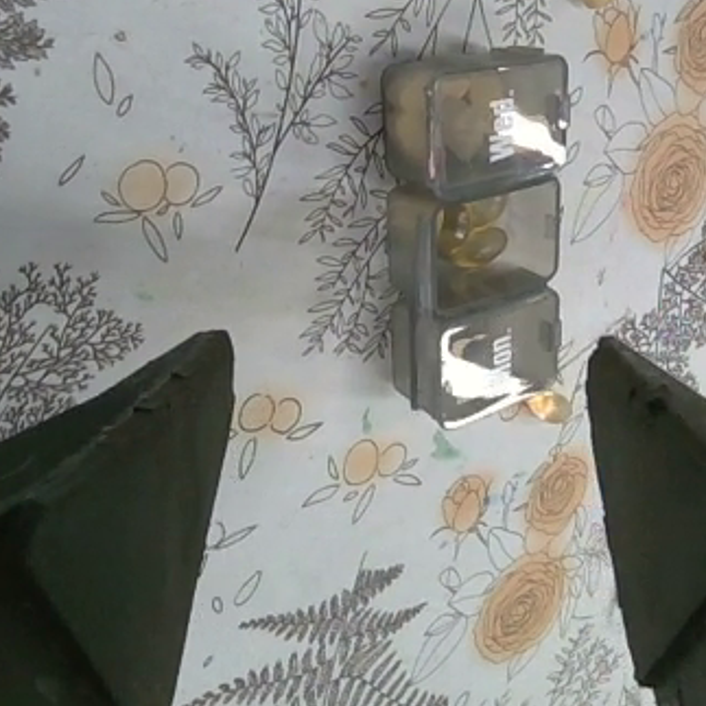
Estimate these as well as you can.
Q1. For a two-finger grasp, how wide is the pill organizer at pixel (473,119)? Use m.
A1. 0.042

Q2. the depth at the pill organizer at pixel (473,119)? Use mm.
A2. 183

